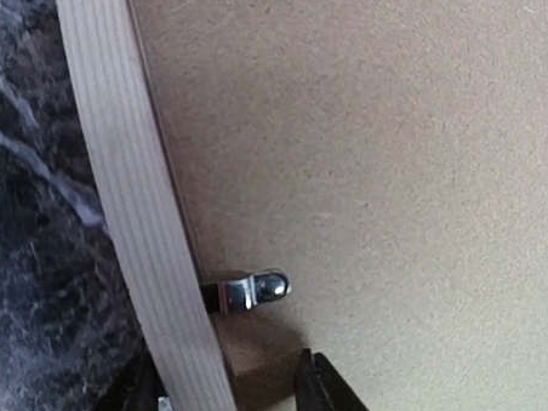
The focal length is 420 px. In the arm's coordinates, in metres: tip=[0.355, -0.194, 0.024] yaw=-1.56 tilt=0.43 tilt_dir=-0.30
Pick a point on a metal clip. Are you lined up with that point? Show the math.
Metal clip: pixel (240, 295)
Going straight down, the gripper lands at: (225, 367)
Error right in the picture ≈ 0.006 m
Error up in the picture ≈ 0.017 m
Picture right, in the arm's axes = (cos(yaw), sin(yaw)) = (cos(-1.56), sin(-1.56)) = (0.011, -1.000)
Picture up, in the arm's axes = (-sin(yaw), cos(yaw)) = (1.000, 0.011)
Move = error right · picture right + error up · picture up = 0.006 · (0.011, -1.000) + 0.017 · (1.000, 0.011) = (0.017, -0.006) m
Target = tip + move = (0.355, -0.194) + (0.017, -0.006) = (0.372, -0.200) m
Distance to move = √(0.017² + (-0.006)²) = 0.018 m
Lined up (within 0.02 m)? 0.018 < 0.02, so yes
